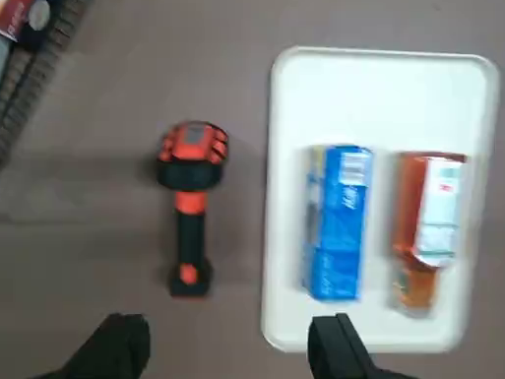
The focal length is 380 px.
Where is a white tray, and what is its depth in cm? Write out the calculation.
Location: (379, 334)
Opposite edges: (265, 198), (481, 209)
Span in the image = √((481 − 265)² + (209 − 198)²) = 216 px
Physical span ≈ 27.6 cm
Depth = focal length × physical span ÷ span in the image = 380 × 27.6 ÷ 216 = 48.6 cm
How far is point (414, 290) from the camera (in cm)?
45.6
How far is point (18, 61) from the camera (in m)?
0.424
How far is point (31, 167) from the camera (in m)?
0.459
